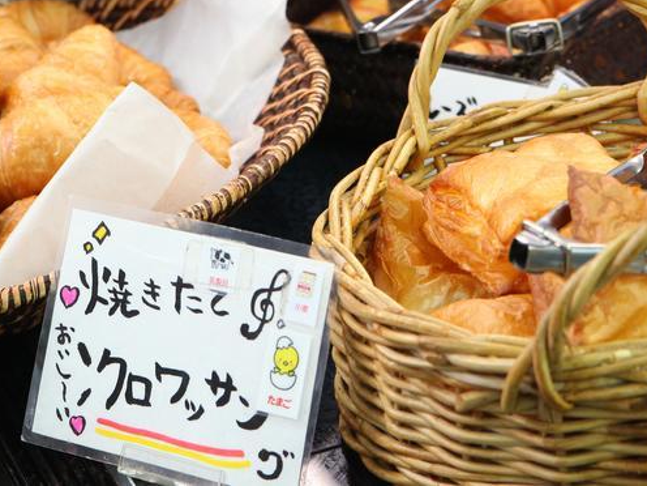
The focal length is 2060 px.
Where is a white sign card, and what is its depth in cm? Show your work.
Position in the image: (489, 89)
Opposite edges: (429, 96), (583, 81)
Apparent size = √((583 - 429)² + (96 - 81)²) = 155 px
Real size ≈ 9.9 cm
Depth = focal length × real size / apparent size = 2060 × 9.9 / 155 = 131.6 cm
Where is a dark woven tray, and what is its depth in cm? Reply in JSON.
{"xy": [587, 52], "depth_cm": 138.3}
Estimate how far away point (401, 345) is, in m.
0.98
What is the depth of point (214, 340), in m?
1.05
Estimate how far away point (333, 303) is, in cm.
102.9
